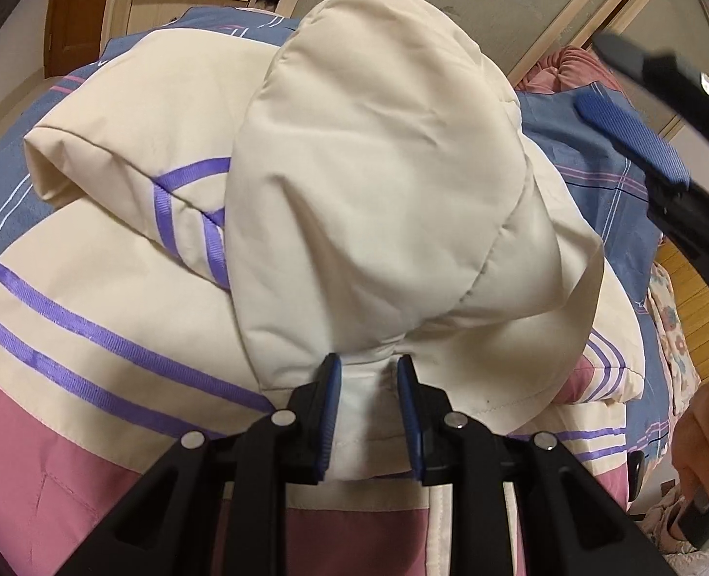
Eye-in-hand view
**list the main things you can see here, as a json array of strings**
["cream and pink hooded jacket with purple stripes", "blue striped fabric underneath", "black gripper with blue pads at the bottom", "another black gripper with a blue pad on the right", "part of a hand", "floral fabric", "bunched pink fabric"]

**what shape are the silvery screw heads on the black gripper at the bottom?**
round

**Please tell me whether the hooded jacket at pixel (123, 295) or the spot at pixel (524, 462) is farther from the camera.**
The hooded jacket at pixel (123, 295)

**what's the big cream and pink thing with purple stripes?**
a hooded jacket

